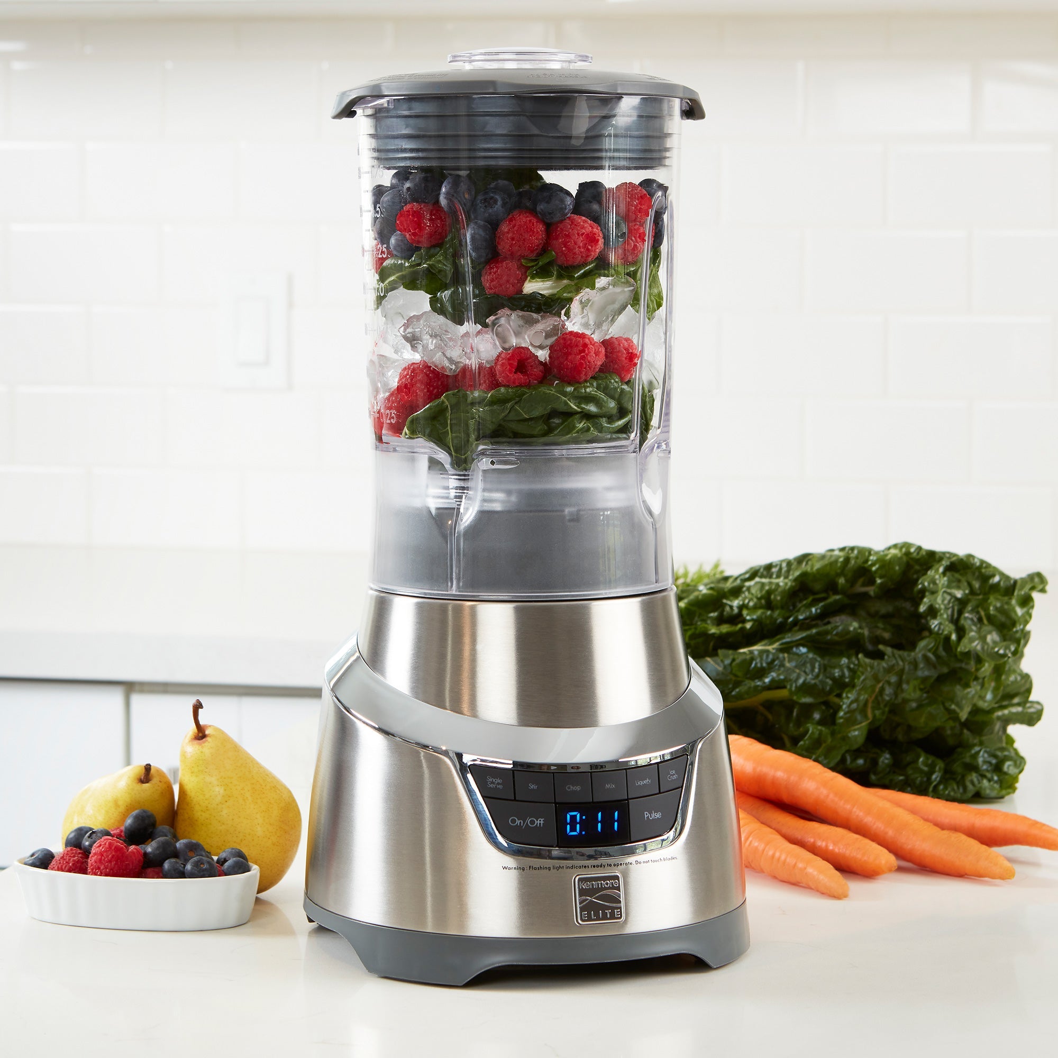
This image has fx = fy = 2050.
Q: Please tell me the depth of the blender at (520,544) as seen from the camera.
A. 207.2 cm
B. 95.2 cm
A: B
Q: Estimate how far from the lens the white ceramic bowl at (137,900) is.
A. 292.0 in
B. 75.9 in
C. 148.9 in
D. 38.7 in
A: D
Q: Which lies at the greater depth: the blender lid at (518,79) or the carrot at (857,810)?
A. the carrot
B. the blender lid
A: A
